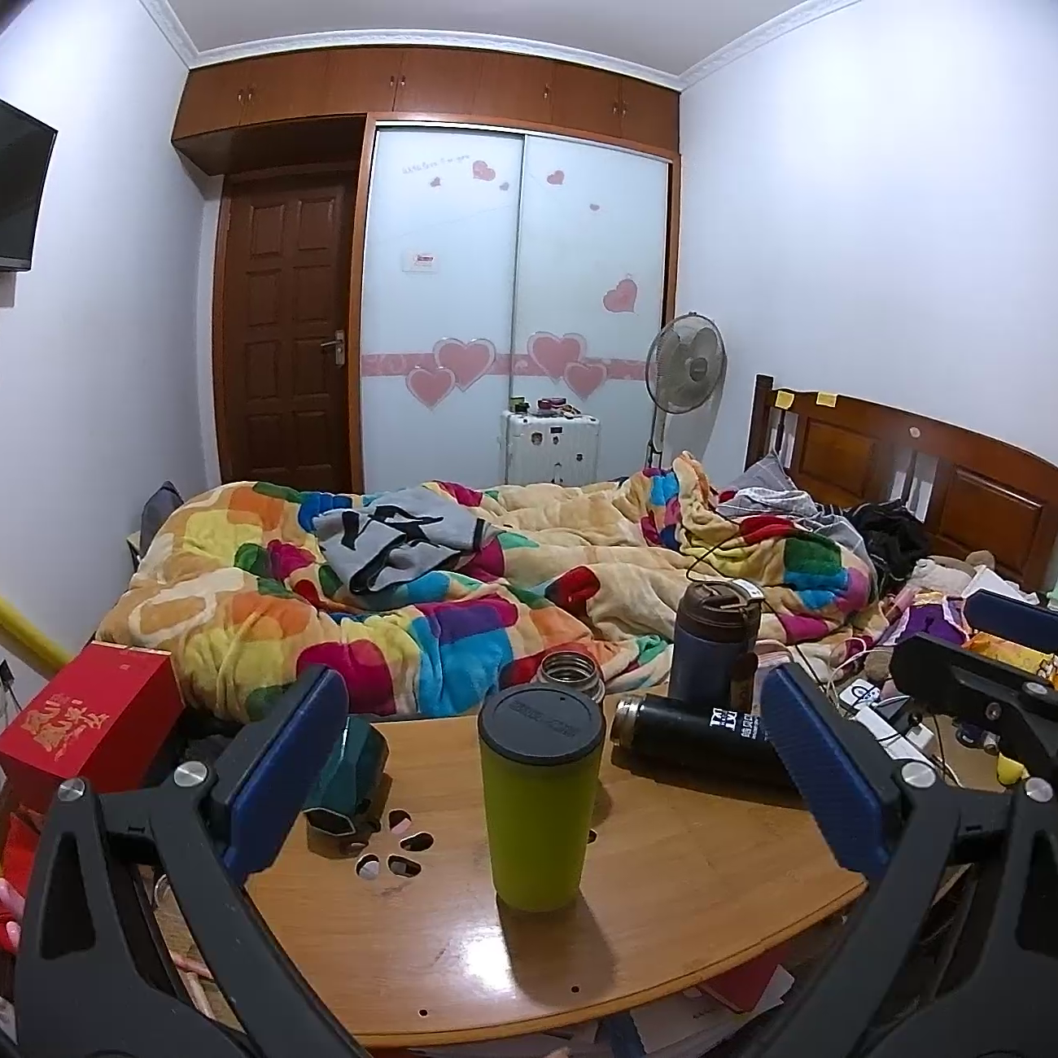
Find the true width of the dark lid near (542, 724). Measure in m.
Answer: Just about 0.065 m.
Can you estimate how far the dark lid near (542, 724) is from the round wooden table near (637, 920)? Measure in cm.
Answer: Roughly 19.9 cm.
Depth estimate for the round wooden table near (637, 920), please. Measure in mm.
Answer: Roughly 276 mm from the viewpoint.
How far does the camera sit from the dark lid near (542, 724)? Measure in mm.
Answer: Depth: 242 mm.
